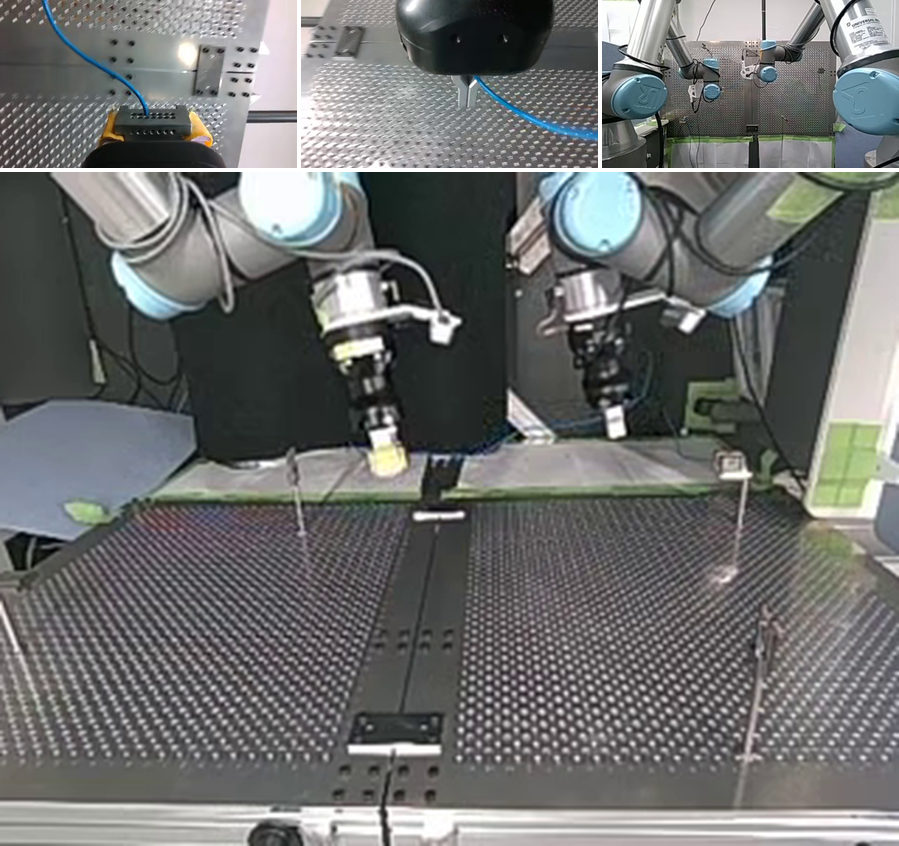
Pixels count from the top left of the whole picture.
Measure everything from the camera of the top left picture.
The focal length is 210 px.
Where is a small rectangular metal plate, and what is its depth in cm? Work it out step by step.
Location: (209, 70)
Edge pixels: (204, 96), (213, 45)
Size in pixels = sqrt((213 - 204)**2 + (96 - 45)**2) = 52 px
Real size ~ 9.8 cm
Distance = focal length * real size / size in pixels = 210 * 9.8 / 52 = 39.6 cm
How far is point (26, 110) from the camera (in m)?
0.378
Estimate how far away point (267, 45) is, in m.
0.437
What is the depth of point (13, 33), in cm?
34.4
